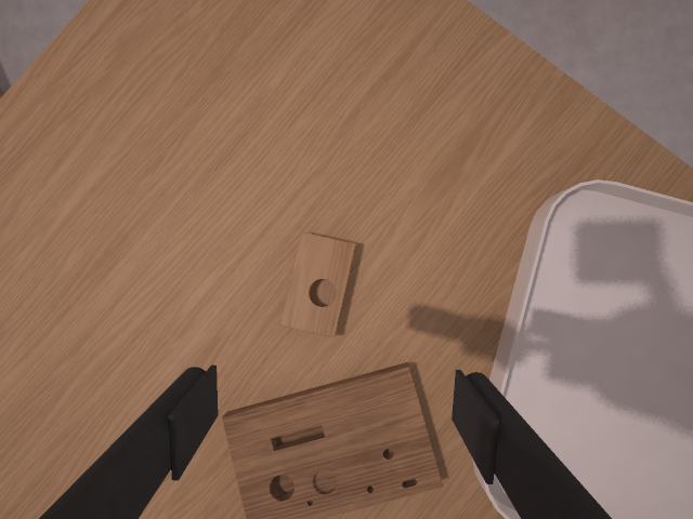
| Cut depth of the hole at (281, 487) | 10 mm |
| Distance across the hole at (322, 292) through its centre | 23 mm |
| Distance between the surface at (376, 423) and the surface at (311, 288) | 118 mm |
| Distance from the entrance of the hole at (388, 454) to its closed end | 8 mm |
